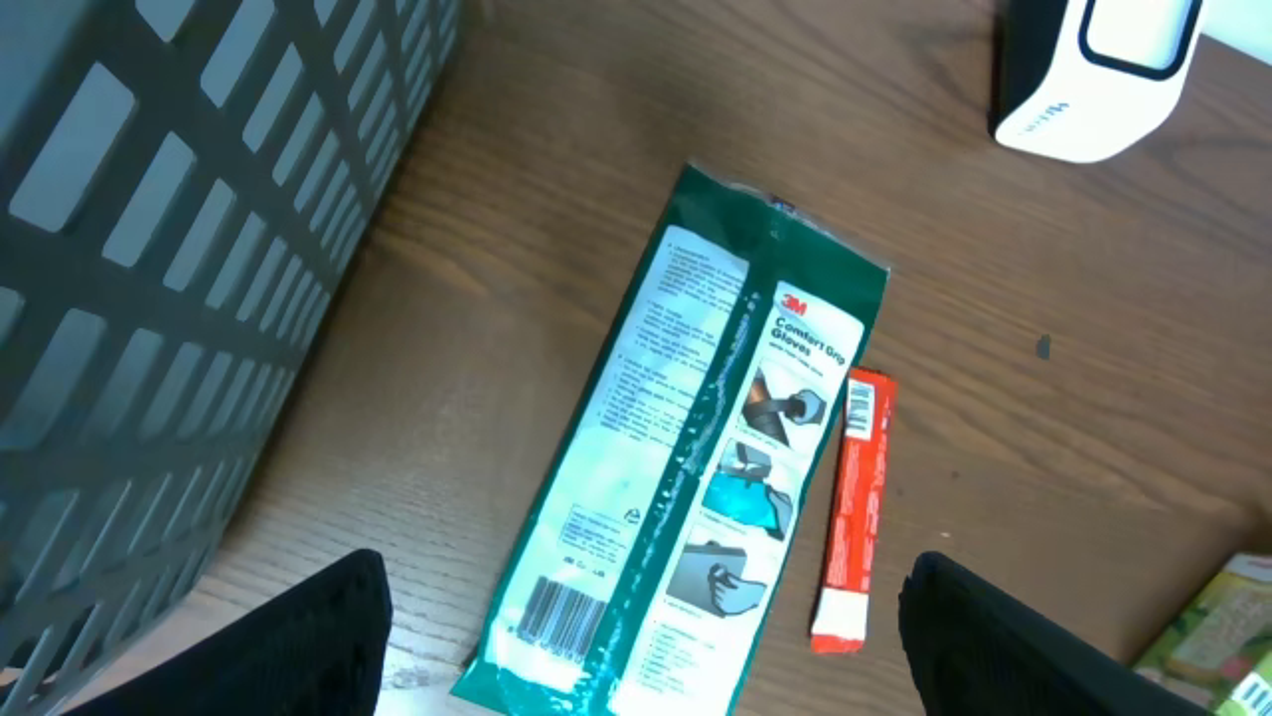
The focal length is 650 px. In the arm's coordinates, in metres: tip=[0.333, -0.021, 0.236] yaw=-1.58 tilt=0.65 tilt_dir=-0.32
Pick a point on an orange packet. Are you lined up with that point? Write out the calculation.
Orange packet: pixel (871, 388)
Where the gripper would land if it went straight down: (530, 495)
Gap right in the image: about 0.191 m
Gap up in the image: about 0.061 m
Image right, in the arm's axes = (cos(yaw), sin(yaw)) = (cos(-1.58), sin(-1.58)) = (-0.009, -1.000)
Image up, in the arm's axes = (-sin(yaw), cos(yaw)) = (1.000, -0.009)
Move = gap right * image right + gap up * image up = 0.191 * (-0.009, -1.000) + 0.061 * (1.000, -0.009) = (0.059, -0.192) m
Goal = tip + move = (0.333, -0.021) + (0.059, -0.192) = (0.392, -0.213) m
Distance to move = sqrt(0.059^2 + (-0.192)^2) = 0.201 m
Lined up (within 0.02 m)? 0.201 >= 0.02, so no
